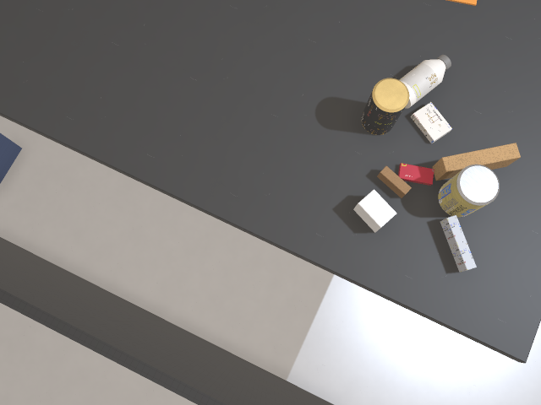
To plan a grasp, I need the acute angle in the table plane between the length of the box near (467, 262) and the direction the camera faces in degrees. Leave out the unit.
17
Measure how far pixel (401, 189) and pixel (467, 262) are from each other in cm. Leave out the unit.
17.5
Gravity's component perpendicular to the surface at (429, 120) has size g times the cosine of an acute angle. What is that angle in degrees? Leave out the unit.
0
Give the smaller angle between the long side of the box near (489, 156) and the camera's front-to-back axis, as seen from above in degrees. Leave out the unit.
78
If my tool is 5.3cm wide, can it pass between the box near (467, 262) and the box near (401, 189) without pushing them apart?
Yes
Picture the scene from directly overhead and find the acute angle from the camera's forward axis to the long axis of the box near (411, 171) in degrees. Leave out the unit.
79
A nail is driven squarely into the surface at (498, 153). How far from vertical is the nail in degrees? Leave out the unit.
0
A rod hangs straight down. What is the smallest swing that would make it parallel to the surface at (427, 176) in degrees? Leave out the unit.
90
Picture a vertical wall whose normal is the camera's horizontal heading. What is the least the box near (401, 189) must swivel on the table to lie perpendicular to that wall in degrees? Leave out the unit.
46
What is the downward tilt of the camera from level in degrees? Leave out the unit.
77
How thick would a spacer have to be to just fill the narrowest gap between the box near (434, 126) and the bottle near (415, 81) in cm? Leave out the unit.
1.3
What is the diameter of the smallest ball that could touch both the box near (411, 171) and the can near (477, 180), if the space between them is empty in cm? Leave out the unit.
1.8
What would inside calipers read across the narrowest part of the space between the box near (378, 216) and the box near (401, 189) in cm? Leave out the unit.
4.0
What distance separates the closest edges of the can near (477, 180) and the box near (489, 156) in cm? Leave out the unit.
0.5
